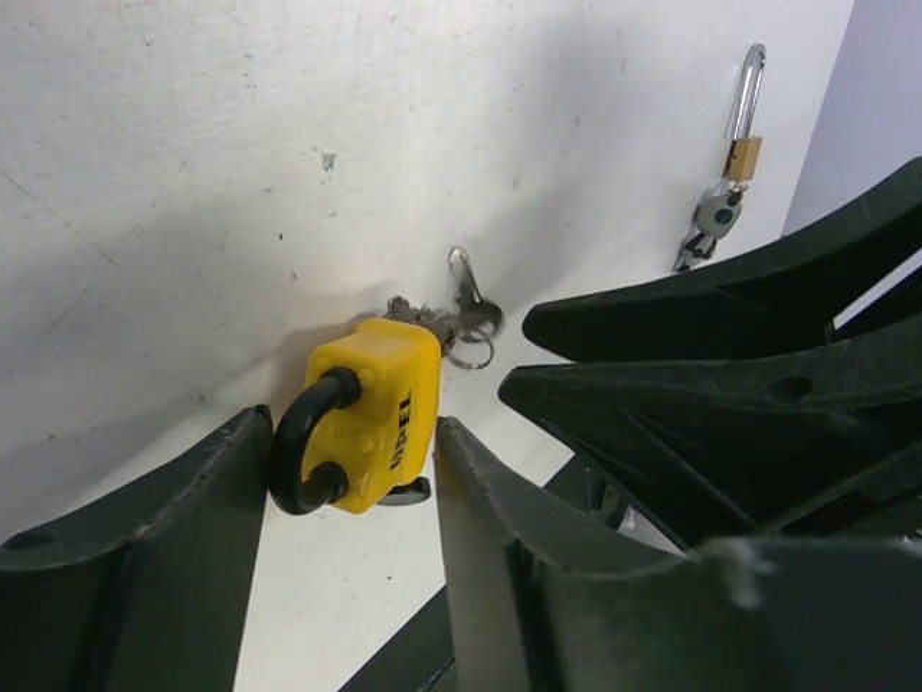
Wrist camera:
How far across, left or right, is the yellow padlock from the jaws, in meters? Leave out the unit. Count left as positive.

-0.001

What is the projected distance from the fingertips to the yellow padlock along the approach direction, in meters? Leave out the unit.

0.005

